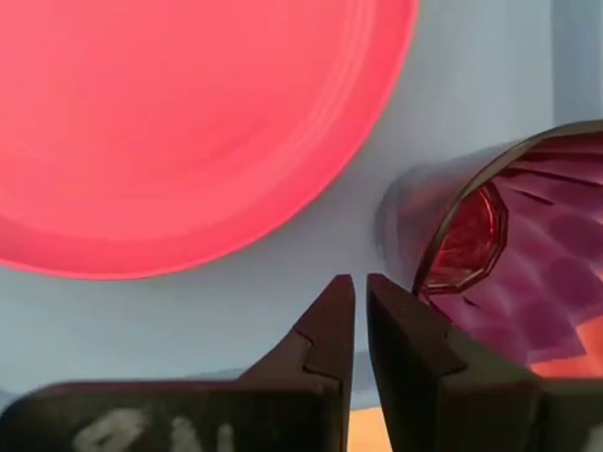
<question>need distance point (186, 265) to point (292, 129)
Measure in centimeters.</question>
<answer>7.6 cm.</answer>
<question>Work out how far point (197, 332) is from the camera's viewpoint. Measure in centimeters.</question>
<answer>21.3 cm.</answer>
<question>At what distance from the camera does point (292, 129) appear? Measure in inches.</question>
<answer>7.4 in.</answer>
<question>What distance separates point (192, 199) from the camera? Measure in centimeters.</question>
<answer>19.0 cm.</answer>
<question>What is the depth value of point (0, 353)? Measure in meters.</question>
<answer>0.213 m.</answer>
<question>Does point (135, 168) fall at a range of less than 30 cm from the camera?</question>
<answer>Yes.</answer>
